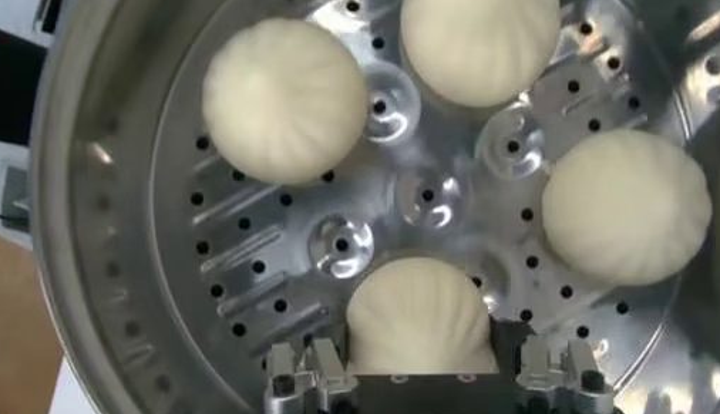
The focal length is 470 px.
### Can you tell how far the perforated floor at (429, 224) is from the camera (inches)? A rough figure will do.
10 inches.

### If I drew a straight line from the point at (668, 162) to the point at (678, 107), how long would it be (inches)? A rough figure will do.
2 inches.

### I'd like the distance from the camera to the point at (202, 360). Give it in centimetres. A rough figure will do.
24 centimetres.

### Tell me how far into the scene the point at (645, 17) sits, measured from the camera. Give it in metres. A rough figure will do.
0.22 metres.

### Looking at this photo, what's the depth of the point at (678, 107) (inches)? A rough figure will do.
9 inches.

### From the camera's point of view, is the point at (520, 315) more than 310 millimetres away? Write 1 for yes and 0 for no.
0

